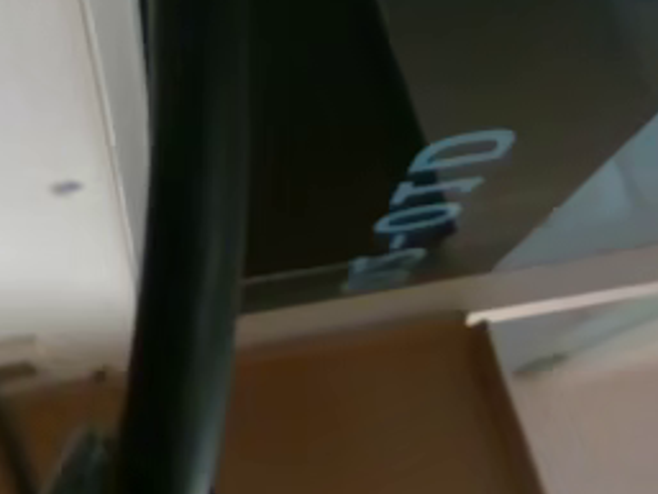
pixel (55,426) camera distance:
101.1 cm
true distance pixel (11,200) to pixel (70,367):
47.7 cm
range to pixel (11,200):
50.6 cm
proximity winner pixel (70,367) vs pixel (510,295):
Pixel (70,367)
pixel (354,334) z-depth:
108.1 cm
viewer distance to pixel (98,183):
51.9 cm
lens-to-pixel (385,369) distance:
107.1 cm
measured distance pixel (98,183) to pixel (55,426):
59.2 cm
